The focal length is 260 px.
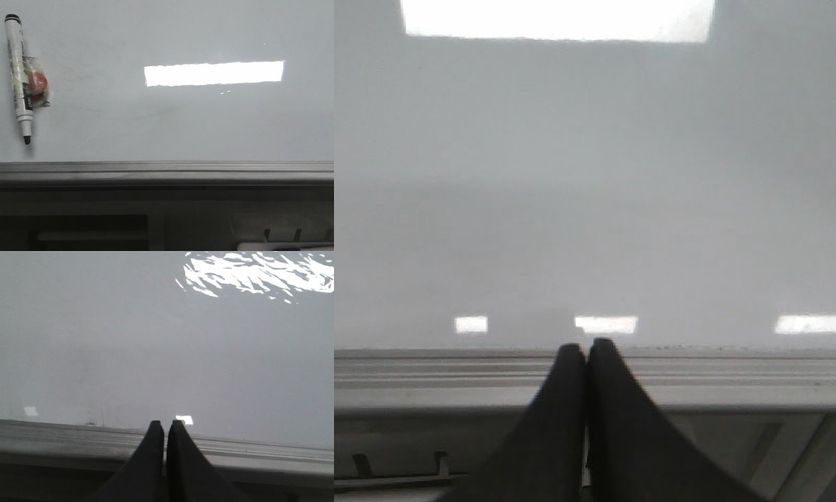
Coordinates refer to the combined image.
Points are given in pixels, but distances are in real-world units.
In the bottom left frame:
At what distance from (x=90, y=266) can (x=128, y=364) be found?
73mm

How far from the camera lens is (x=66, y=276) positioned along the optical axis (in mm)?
178

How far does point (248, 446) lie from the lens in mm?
169

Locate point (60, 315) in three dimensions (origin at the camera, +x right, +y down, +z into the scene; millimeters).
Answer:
(-73, -34, 176)

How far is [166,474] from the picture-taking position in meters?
0.109

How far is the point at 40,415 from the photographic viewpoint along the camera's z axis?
0.168 m

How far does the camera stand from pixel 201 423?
0.567 ft

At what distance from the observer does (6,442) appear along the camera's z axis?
166 mm

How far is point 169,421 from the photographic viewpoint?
0.171m

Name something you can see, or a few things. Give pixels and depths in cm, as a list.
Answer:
- rail (78, 439): 16.7 cm

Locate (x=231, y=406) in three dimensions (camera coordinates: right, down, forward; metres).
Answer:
(0.044, 0.028, 0.176)

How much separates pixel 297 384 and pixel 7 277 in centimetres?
21.3

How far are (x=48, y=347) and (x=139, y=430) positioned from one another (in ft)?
0.269

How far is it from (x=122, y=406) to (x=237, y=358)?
0.088 metres

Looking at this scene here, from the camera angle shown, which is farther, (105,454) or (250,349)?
(250,349)

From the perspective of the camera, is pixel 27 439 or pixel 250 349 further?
pixel 250 349

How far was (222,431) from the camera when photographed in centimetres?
17.2
